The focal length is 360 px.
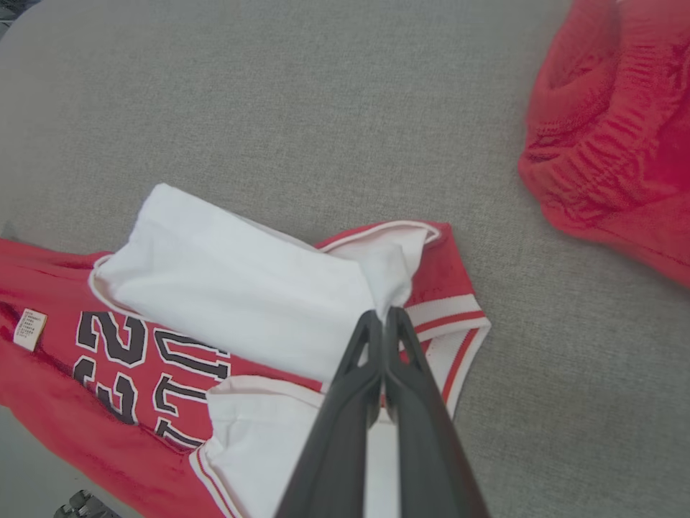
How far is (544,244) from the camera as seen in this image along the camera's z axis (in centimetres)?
15.8

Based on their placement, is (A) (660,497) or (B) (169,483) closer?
(A) (660,497)

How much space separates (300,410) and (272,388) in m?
0.02

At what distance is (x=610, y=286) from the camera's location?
0.474 feet

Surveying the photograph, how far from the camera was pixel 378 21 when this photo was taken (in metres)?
0.23

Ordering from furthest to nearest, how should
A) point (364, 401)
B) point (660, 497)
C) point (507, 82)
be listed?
point (507, 82)
point (660, 497)
point (364, 401)

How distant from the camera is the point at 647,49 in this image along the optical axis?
12.0 centimetres

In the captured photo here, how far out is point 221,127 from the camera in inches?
10.15

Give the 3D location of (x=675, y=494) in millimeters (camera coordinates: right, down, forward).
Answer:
(131, 94, 124)

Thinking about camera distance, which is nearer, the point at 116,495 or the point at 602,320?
the point at 602,320

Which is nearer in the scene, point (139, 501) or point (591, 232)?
point (591, 232)

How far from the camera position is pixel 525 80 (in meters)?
0.18

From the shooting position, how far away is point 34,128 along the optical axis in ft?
1.24

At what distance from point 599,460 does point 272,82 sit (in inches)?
11.12

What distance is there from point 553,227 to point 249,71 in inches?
9.11

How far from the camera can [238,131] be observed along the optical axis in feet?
0.82

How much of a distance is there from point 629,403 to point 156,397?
0.26m

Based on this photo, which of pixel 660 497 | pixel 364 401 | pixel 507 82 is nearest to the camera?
pixel 364 401

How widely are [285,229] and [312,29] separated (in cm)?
14.8

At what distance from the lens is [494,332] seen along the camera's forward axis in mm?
161

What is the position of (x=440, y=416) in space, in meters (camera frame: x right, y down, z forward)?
(0.018, 0.030, 0.065)

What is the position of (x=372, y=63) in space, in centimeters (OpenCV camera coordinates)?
(1.8, -12.2, 21.9)
